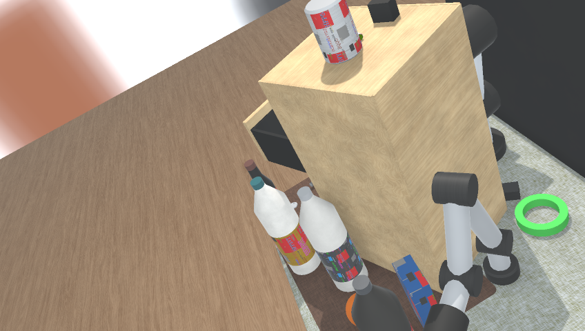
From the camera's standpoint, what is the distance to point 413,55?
829 millimetres

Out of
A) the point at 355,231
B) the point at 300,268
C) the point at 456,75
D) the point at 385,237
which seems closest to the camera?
the point at 456,75

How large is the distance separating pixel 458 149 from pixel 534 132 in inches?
17.08

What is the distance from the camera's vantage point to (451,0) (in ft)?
4.45

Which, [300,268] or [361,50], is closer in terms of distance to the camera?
[361,50]

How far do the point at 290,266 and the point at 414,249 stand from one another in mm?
387

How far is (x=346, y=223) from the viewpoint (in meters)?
1.19

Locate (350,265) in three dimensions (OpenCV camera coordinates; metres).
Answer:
(0.135, 0.233, 1.161)

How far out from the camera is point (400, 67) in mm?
812

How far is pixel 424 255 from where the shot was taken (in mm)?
1036

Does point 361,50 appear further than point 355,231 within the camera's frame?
No

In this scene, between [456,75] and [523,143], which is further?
[523,143]

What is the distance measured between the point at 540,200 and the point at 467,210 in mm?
449

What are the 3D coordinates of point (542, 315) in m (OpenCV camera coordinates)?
(0.495, 0.297, 0.981)

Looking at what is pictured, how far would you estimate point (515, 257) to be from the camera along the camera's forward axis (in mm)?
1061

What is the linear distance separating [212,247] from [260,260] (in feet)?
1.26

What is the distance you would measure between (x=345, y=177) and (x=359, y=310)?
0.29 m

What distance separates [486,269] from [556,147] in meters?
0.40

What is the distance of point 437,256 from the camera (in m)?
1.02

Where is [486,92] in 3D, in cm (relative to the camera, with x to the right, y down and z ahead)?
(49.1, -18.6, 125.5)

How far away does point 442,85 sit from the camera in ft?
2.97

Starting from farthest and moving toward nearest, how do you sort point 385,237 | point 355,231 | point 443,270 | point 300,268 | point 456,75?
point 300,268
point 355,231
point 385,237
point 456,75
point 443,270

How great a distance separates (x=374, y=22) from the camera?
0.97 m
